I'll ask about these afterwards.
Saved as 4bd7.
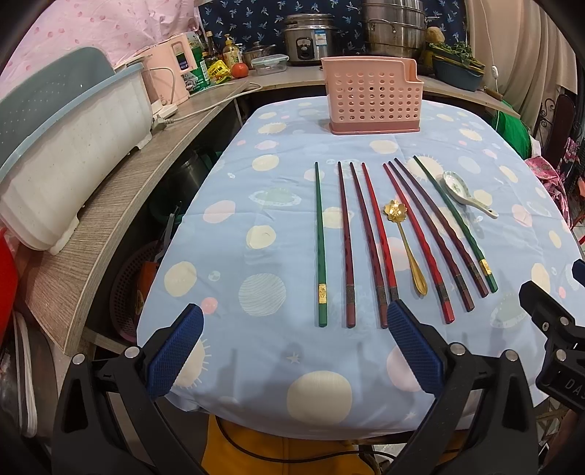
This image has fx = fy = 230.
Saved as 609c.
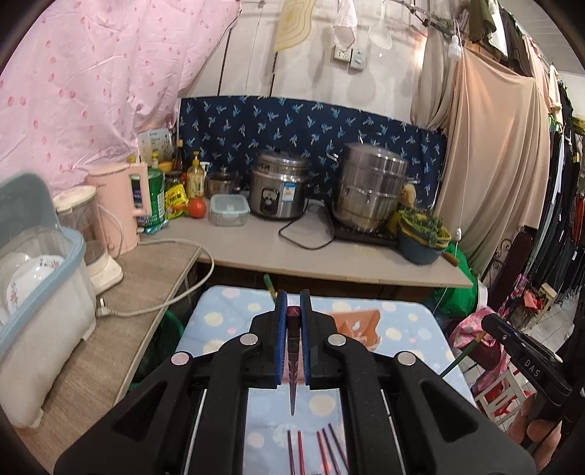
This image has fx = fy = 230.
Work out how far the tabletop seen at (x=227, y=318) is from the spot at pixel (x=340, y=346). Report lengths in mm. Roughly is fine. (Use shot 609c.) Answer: 493
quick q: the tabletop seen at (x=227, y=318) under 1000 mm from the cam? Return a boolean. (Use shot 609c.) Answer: True
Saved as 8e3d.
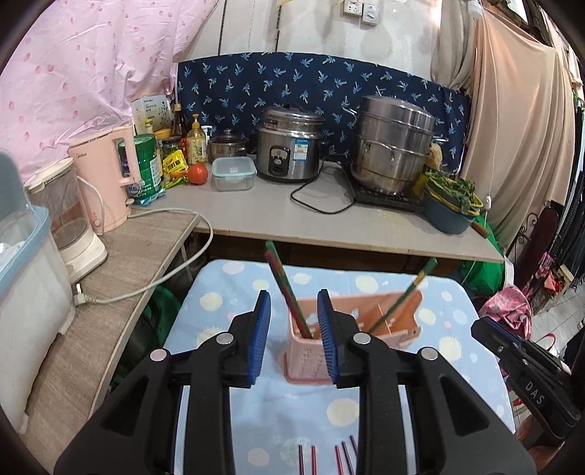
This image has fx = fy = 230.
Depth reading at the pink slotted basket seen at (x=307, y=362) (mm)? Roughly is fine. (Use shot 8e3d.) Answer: 250
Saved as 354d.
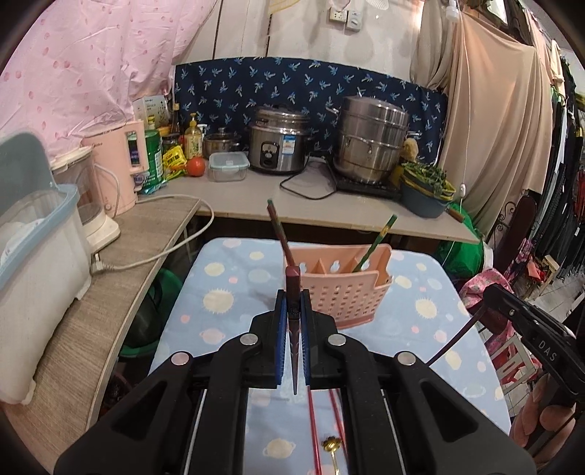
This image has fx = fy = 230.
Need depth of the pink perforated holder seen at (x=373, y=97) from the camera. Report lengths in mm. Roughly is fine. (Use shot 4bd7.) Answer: 322
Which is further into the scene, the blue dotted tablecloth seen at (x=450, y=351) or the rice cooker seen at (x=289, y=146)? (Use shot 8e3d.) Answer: rice cooker
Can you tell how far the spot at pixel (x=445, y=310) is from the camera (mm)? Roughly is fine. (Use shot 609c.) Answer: 889
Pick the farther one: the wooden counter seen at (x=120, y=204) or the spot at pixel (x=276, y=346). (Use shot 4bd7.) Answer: wooden counter seen at (x=120, y=204)
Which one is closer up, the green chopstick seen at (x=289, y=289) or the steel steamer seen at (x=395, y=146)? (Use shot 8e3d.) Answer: green chopstick
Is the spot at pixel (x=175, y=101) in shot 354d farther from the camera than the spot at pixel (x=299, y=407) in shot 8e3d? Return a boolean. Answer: True
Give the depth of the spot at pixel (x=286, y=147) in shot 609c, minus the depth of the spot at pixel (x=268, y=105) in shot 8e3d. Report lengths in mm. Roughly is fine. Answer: 168
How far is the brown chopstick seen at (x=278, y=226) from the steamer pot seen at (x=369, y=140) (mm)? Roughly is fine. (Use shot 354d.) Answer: 591
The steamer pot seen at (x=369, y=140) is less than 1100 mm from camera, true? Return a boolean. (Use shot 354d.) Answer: True
